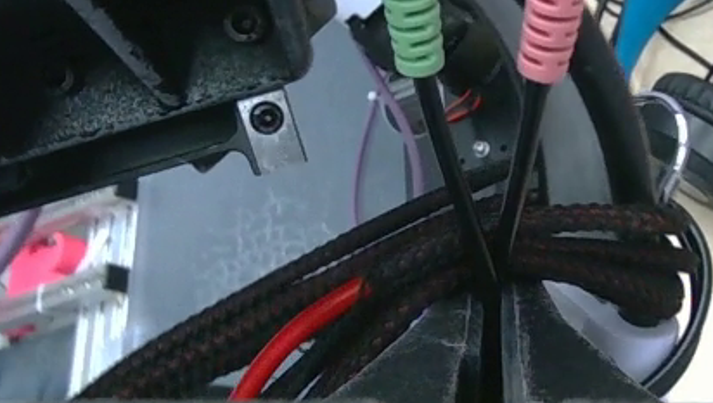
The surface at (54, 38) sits 11.9 centimetres from the camera.
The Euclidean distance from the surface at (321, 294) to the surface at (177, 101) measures 4.5 centimetres.
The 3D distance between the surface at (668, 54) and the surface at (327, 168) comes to 33.6 centimetres.
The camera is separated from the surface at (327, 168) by 73.3 centimetres.
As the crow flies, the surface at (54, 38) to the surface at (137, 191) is 83.9 centimetres.
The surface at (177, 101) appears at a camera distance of 12.5 centimetres.
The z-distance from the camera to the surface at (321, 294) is 14.7 centimetres.
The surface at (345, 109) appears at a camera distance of 74.1 centimetres.
